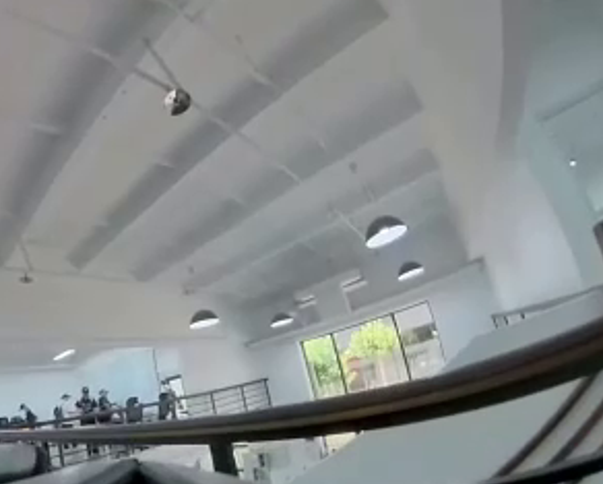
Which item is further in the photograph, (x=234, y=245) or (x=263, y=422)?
(x=234, y=245)

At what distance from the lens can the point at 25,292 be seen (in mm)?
3424

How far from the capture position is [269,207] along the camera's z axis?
16.207 feet

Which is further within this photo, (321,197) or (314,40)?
(321,197)

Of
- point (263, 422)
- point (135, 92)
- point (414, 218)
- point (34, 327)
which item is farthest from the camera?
point (414, 218)

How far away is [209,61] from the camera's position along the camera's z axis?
8.824ft

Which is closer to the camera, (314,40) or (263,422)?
(263,422)

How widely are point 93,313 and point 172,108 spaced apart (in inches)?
152.72

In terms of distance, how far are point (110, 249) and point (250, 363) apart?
11.174ft

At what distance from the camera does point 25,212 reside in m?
2.755

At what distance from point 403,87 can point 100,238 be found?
4.450 m

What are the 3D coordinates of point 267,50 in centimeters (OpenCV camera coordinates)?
(-18.7, -176.8, 291.8)

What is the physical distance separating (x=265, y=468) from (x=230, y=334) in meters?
3.227

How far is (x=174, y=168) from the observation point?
365.1 centimetres

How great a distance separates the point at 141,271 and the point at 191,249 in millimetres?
1089

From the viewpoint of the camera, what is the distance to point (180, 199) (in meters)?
4.185

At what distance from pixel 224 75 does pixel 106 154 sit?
145.6 cm

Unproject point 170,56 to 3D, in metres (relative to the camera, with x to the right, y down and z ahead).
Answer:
(-0.937, -1.605, 2.430)

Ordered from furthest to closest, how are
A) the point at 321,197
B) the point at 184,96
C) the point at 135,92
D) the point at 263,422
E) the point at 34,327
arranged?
the point at 321,197
the point at 34,327
the point at 135,92
the point at 184,96
the point at 263,422

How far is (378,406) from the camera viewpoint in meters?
0.551

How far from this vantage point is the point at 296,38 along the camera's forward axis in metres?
2.929

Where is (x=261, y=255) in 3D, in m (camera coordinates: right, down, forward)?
(-0.696, 0.229, 5.780)

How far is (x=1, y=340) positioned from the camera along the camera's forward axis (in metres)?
2.845
